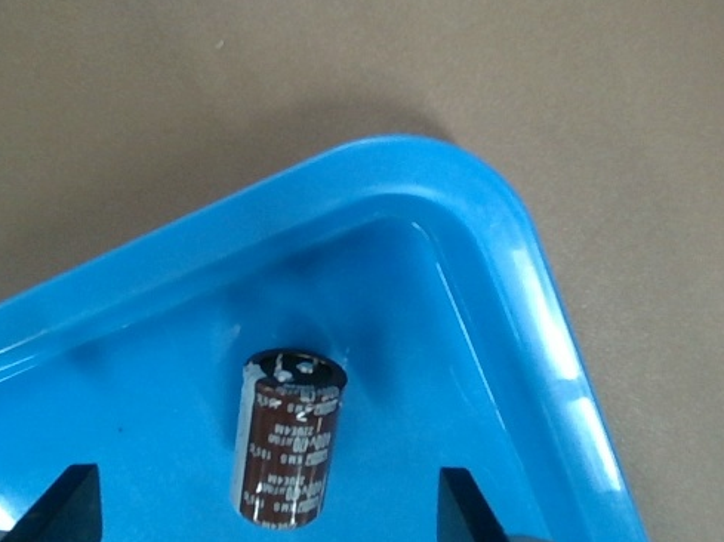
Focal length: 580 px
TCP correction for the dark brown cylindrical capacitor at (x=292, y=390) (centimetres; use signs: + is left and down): -0.7, -3.3
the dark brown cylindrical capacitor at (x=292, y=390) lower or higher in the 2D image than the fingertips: higher
